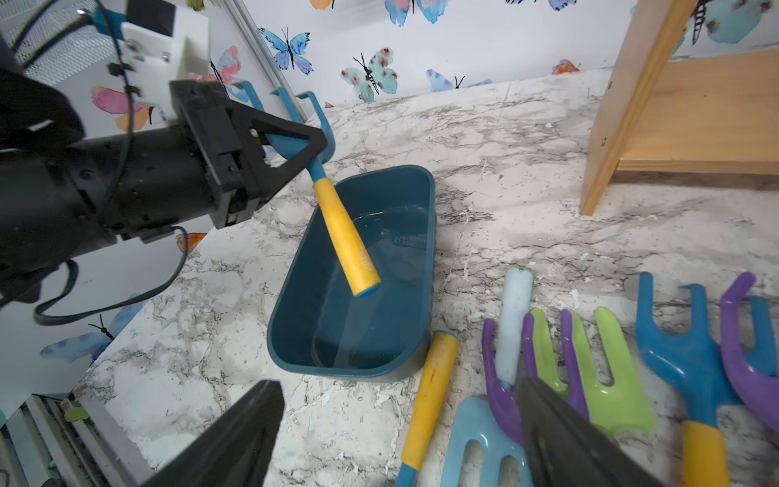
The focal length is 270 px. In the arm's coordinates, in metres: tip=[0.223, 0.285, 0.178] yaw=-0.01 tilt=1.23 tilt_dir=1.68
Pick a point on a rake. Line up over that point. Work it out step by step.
Rake: at (343, 235)
Where the gripper would land: (460, 460)
Error right in the picture: about -0.060 m
Error up in the picture: about 0.134 m
Picture right, in the arm's axes = (cos(yaw), sin(yaw)) = (cos(-0.01), sin(-0.01)) = (1.000, -0.010)
Picture up, in the arm's axes = (-sin(yaw), cos(yaw)) = (0.010, 1.000)
Move = error right * picture right + error up * picture up = -0.060 * (1.000, -0.010) + 0.134 * (0.010, 1.000) = (-0.059, 0.135) m
Target = tip + move = (0.223, 0.285) + (-0.059, 0.135) = (0.164, 0.420) m
Length of the move = sqrt((-0.059)^2 + 0.135^2) = 0.147 m
Already lined up (within 0.02 m)? 0.147 >= 0.02, so no
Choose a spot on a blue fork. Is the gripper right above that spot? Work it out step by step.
Blue fork: at (430, 370)
Where the gripper would land: (460, 460)
Error right in the picture: about -0.015 m
Error up in the picture: about 0.059 m
Picture right, in the arm's axes = (cos(yaw), sin(yaw)) = (cos(-0.01), sin(-0.01)) = (1.000, -0.010)
Picture up, in the arm's axes = (-sin(yaw), cos(yaw)) = (0.010, 1.000)
Move = error right * picture right + error up * picture up = -0.015 * (1.000, -0.010) + 0.059 * (0.010, 1.000) = (-0.014, 0.059) m
Target = tip + move = (0.223, 0.285) + (-0.014, 0.059) = (0.209, 0.344) m
Length of the move = sqrt((-0.014)^2 + 0.059^2) = 0.061 m
Lined up (within 0.02 m)? 0.061 >= 0.02, so no
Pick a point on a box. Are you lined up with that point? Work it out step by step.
Box: at (358, 337)
Where the gripper would land: (460, 460)
Error right in the picture: about -0.097 m
Error up in the picture: about 0.107 m
Picture right, in the arm's axes = (cos(yaw), sin(yaw)) = (cos(-0.01), sin(-0.01)) = (1.000, -0.010)
Picture up, in the arm's axes = (-sin(yaw), cos(yaw)) = (0.010, 1.000)
Move = error right * picture right + error up * picture up = -0.097 * (1.000, -0.010) + 0.107 * (0.010, 1.000) = (-0.096, 0.108) m
Target = tip + move = (0.223, 0.285) + (-0.096, 0.108) = (0.127, 0.393) m
Length of the move = sqrt((-0.096)^2 + 0.108^2) = 0.144 m
Lined up (within 0.02 m)? 0.144 >= 0.02, so no
